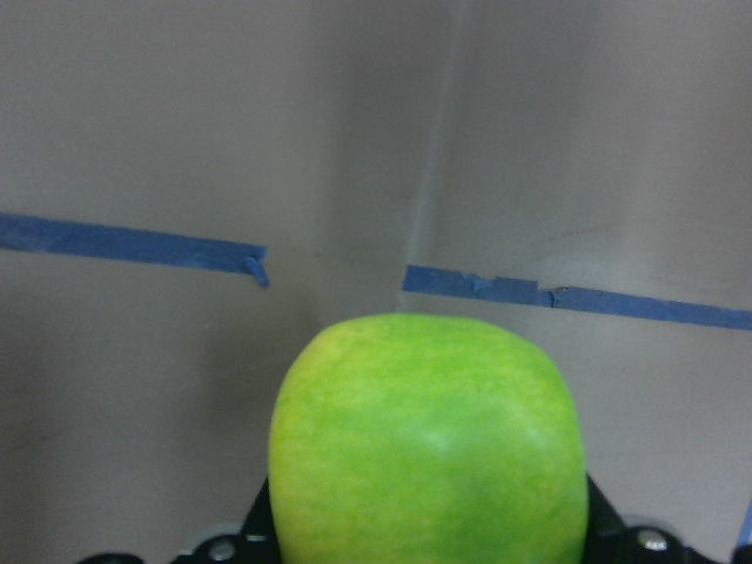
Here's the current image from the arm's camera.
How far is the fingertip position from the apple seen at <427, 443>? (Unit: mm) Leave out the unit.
39
